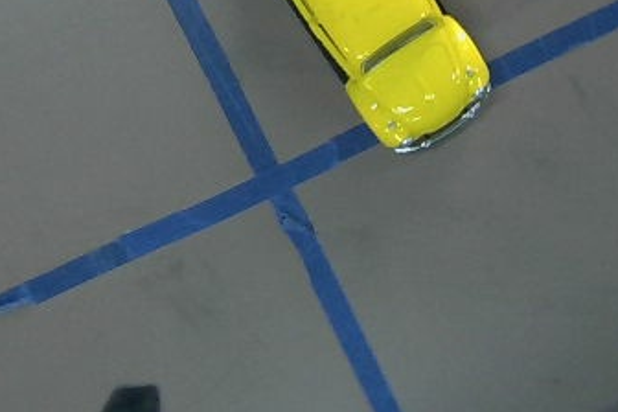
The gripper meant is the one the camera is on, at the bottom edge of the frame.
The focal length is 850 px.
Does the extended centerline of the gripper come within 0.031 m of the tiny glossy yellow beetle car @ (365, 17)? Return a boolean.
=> False
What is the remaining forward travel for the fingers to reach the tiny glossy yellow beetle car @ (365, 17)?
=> 0.130 m ahead.
